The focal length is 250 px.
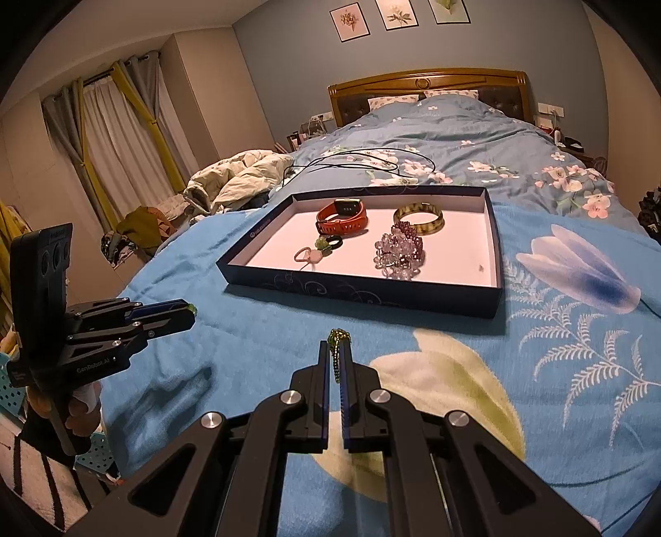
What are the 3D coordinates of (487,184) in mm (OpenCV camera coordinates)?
(410, -268, 541)

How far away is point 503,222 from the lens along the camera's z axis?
0.24m

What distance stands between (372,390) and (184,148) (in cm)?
297.8

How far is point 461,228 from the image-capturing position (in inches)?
10.15

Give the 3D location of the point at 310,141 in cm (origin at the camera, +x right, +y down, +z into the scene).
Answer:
(-15.4, -104.9, 162.8)

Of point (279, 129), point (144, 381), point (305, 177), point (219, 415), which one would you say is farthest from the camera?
point (279, 129)

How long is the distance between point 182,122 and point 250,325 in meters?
2.91

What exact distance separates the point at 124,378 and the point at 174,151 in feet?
8.98

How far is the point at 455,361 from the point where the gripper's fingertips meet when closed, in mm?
86

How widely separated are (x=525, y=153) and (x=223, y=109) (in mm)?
2653

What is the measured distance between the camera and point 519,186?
1.628 feet

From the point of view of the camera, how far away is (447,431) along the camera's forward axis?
0.06m

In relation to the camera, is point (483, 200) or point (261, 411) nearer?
point (261, 411)

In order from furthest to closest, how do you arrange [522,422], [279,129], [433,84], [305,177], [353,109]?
[279,129] → [353,109] → [433,84] → [305,177] → [522,422]

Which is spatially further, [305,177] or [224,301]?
[305,177]

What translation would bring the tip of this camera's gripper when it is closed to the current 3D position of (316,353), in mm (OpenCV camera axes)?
(-13, 16, 63)

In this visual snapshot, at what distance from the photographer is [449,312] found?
182mm

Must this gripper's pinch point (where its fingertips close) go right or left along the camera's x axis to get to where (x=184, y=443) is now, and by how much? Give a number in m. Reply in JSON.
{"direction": "left", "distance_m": 0.043}

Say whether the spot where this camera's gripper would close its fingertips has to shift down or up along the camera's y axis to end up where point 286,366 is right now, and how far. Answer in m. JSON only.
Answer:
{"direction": "down", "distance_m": 0.026}

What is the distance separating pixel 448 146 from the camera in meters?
0.86

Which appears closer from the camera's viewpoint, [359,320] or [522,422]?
[522,422]

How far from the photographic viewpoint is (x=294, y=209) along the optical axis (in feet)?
1.32

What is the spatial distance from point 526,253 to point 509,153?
838 mm

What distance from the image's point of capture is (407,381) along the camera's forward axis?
0.504ft

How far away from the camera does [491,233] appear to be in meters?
0.22

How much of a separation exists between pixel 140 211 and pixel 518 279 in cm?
238.0

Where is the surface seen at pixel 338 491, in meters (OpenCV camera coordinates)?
(0.003, 0.117, 0.110)
